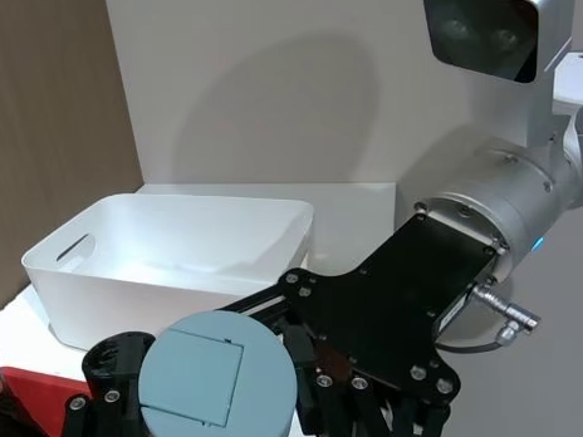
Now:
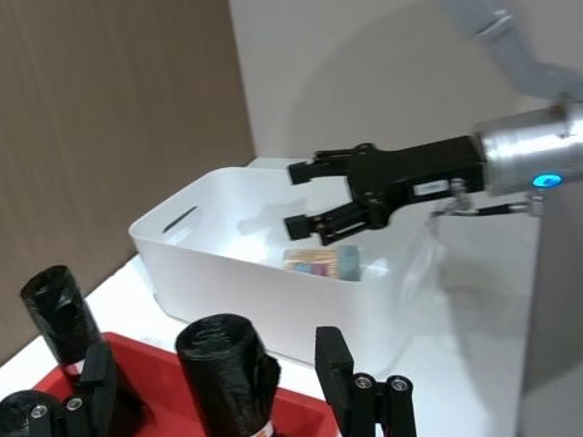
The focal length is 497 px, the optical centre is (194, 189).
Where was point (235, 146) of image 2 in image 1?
[124, 172]
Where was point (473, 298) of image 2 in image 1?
hidden
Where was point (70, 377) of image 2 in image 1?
out of view
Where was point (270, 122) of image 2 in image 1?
[157, 148]
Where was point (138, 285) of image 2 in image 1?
[30, 317]
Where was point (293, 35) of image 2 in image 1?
[176, 66]
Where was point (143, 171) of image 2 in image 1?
[32, 200]
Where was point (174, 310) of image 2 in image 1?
[69, 339]
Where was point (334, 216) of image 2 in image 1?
moved
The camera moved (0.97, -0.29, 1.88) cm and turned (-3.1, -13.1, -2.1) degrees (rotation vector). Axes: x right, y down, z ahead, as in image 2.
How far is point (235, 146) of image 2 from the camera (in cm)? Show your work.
Same point in image 1: (124, 172)
Lens distortion: small
Without the rotation = (124, 172) rotated by (3.1, 13.1, 2.1) degrees = (239, 145)
Parallax in x = 239 - 235 = 4 px, too small to triangulate
Estimated depth ≈ 93.5 cm
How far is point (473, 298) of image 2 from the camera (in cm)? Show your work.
Same point in image 1: hidden, so can't triangulate
Estimated depth ≈ 51.6 cm
